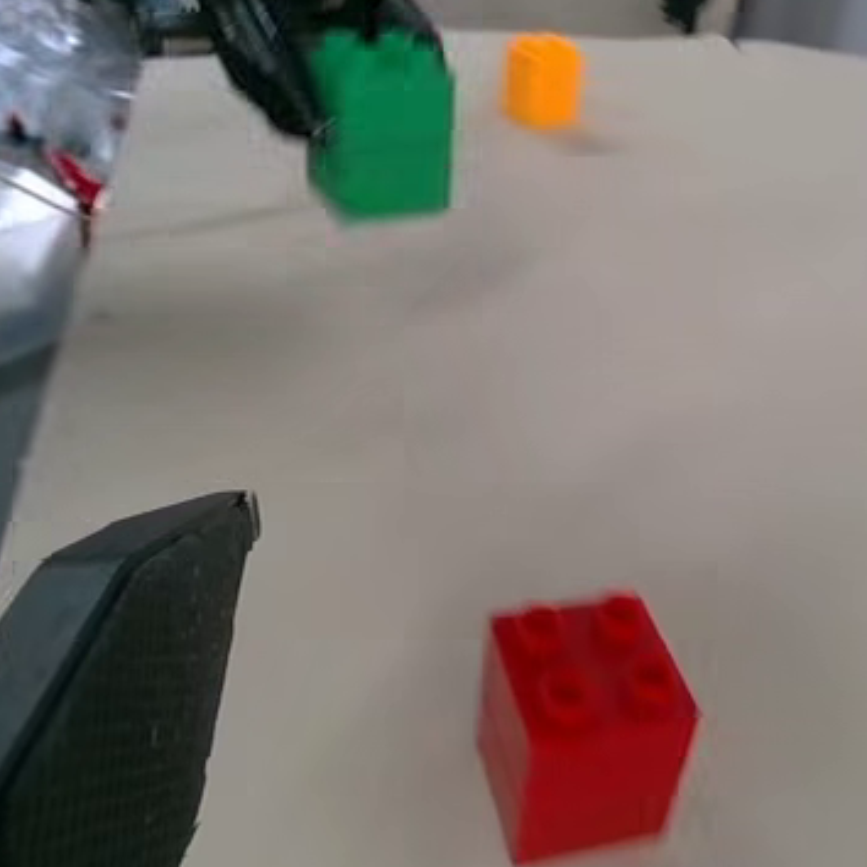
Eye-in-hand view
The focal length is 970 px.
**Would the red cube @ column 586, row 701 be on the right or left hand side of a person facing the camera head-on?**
left

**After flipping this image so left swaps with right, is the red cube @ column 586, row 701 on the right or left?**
left

